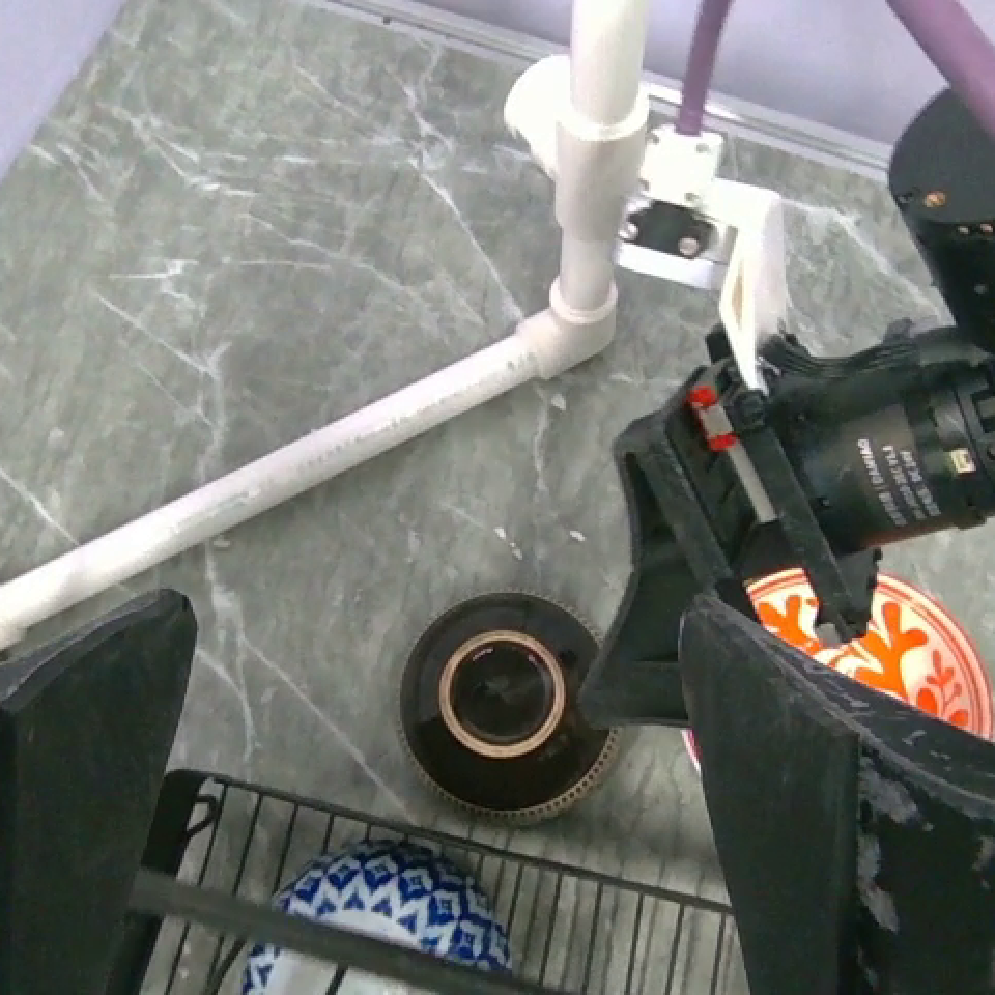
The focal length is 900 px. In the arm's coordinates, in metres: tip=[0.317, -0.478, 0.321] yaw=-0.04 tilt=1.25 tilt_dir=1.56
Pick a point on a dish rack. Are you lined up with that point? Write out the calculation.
Dish rack: at (608, 933)
Where the gripper would land if lowered straight down: (507, 745)
Error right in the picture ≈ 0.043 m
Error up in the picture ≈ -0.076 m
Picture right, in the arm's axes = (cos(yaw), sin(yaw)) = (cos(-0.04), sin(-0.04)) = (0.999, -0.040)
Picture up, in the arm's axes = (-sin(yaw), cos(yaw)) = (0.040, 0.999)
Move = error right × picture right + error up × picture up = 0.043 × (0.999, -0.040) + (-0.076) × (0.040, 0.999) = (0.040, -0.078) m
Goal = tip + move = (0.317, -0.478) + (0.040, -0.078) = (0.357, -0.556) m
Length of the move = √(0.040² + (-0.078)²) = 0.088 m
Lined up (within 0.02 m)? 0.088 ≥ 0.02, so no
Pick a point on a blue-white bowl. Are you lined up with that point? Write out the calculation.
Blue-white bowl: at (382, 890)
Where the gripper would land if lowered straight down: (507, 745)
Error right in the picture ≈ -0.050 m
Error up in the picture ≈ -0.056 m
Picture right, in the arm's axes = (cos(yaw), sin(yaw)) = (cos(-0.04), sin(-0.04)) = (0.999, -0.040)
Picture up, in the arm's axes = (-sin(yaw), cos(yaw)) = (0.040, 0.999)
Move = error right × picture right + error up × picture up = -0.050 × (0.999, -0.040) + (-0.056) × (0.040, 0.999) = (-0.052, -0.054) m
Goal = tip + move = (0.317, -0.478) + (-0.052, -0.054) = (0.265, -0.532) m
Length of the move = √((-0.052)² + (-0.054)²) = 0.075 m
Lined up (within 0.02 m)? 0.075 ≥ 0.02, so no
